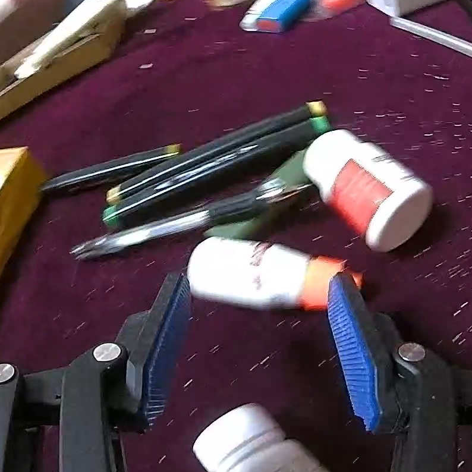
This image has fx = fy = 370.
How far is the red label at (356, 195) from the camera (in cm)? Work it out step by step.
Physical size ≈ 2.1 cm
Edges: (342, 216), (372, 175)
Size in pixels = sqrt((372 - 342)^2 + (216 - 175)^2) = 51 px
Depth = focal length * physical size / size in pixels = 370 * 2.1 / 51 = 15.2 cm
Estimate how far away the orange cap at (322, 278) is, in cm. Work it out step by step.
Physical size ≈ 2.2 cm
Edges: (315, 310), (328, 257)
Size in pixels = sqrt((328 - 315)^2 + (310 - 257)^2) = 55 px
Depth = focal length * physical size / size in pixels = 370 * 2.2 / 55 = 14.8 cm
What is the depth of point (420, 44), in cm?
23.3
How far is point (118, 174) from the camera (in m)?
0.245
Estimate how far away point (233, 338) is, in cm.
15.4
